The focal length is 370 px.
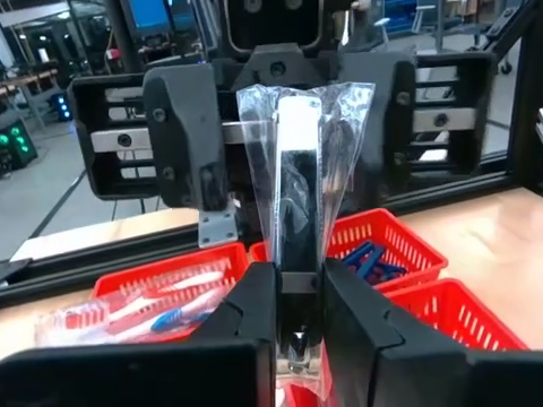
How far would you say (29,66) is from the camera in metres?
4.590

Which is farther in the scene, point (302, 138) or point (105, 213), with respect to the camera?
point (105, 213)

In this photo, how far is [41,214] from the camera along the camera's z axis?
2.862 metres

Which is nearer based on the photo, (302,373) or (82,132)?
(302,373)

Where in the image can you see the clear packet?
(296, 192)

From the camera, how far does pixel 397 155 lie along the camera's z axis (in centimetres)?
15.4

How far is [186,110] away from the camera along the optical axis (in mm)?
141

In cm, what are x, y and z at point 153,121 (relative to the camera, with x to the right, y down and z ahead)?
(-4.8, -3.3, 14.7)

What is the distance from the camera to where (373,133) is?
14.5cm

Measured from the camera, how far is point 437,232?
0.439 meters

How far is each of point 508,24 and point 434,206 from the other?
222 mm

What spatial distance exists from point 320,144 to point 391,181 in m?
0.074

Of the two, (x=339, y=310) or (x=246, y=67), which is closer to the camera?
(x=339, y=310)

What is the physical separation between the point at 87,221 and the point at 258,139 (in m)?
2.834

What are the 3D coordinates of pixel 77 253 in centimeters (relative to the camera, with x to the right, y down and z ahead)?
(-26.6, 6.9, 49.4)

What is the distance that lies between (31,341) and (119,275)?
0.134 metres

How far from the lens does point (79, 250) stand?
1.636 feet

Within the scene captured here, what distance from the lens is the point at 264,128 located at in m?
0.103
